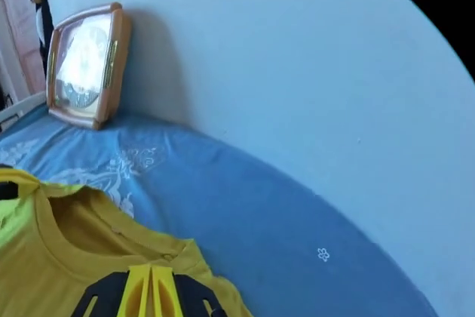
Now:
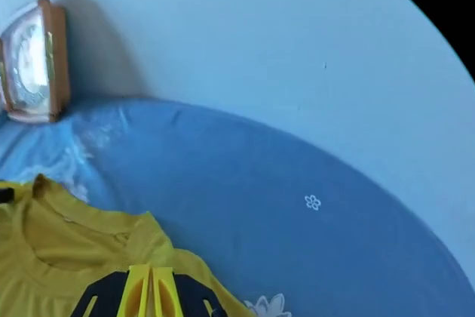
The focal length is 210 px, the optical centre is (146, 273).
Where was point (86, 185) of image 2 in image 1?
[132, 201]
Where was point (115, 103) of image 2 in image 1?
[160, 127]
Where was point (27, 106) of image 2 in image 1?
[70, 106]
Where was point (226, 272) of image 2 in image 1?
[252, 301]
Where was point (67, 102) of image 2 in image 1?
[114, 113]
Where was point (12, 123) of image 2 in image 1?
[51, 119]
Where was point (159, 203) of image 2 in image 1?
[200, 232]
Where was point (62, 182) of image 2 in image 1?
[108, 192]
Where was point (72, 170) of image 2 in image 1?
[118, 183]
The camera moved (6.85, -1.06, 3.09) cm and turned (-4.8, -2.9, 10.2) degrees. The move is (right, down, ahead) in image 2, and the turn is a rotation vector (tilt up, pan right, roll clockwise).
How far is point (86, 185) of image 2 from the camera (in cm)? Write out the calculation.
Match in image 1: (132, 201)
Lens distortion: too large to triangulate
Depth by eye: about 33.2 cm
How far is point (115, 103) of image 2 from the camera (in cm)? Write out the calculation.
Match in image 1: (160, 127)
Lens distortion: too large to triangulate
Depth by eye: about 45.6 cm
